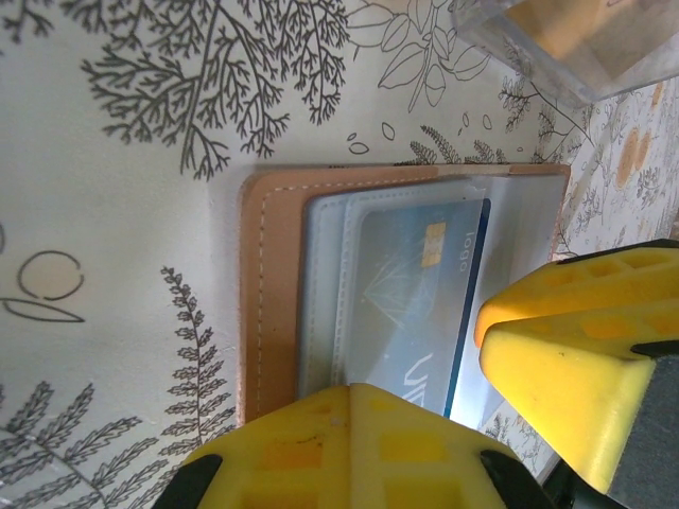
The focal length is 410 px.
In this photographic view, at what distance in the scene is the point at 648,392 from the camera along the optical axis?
8.3 cm

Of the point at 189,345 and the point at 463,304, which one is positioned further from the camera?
the point at 463,304

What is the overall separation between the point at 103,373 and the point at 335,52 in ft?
0.231

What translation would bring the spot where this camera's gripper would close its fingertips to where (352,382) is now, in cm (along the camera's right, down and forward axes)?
(0.0, -0.5, 0.3)

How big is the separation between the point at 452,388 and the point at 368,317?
60mm

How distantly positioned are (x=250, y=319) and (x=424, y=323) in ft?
0.176

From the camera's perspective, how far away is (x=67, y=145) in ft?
0.175

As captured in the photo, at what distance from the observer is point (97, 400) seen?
65 millimetres

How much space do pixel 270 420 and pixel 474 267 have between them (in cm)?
7.7

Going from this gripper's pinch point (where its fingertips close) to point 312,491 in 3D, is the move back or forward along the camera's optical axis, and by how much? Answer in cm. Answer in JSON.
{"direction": "back", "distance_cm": 3.7}

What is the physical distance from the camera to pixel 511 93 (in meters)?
0.134

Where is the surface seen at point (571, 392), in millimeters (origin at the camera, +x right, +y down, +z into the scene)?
(52, 31, 93)

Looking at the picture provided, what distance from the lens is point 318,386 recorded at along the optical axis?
0.291 ft

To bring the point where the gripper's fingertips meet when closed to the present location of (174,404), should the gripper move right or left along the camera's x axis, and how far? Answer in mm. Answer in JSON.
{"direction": "left", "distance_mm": 33}

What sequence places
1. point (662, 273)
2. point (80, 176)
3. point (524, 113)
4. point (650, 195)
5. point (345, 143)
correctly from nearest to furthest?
point (80, 176) → point (345, 143) → point (662, 273) → point (524, 113) → point (650, 195)

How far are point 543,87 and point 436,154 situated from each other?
68 millimetres

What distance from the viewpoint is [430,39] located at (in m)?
0.098

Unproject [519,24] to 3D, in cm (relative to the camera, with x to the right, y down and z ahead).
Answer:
(4.6, -6.0, 10.7)

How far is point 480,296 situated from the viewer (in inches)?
5.25

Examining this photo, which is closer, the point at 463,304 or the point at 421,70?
the point at 421,70

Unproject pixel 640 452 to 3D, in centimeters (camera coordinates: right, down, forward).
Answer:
(6.3, 4.2, 8.7)

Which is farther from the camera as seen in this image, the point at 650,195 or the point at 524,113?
the point at 650,195

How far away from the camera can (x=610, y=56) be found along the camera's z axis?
0.449 ft

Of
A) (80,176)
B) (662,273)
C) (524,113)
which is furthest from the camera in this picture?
(524,113)

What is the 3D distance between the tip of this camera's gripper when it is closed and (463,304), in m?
0.051

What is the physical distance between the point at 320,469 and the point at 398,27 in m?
0.088

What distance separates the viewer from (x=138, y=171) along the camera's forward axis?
2.38 inches
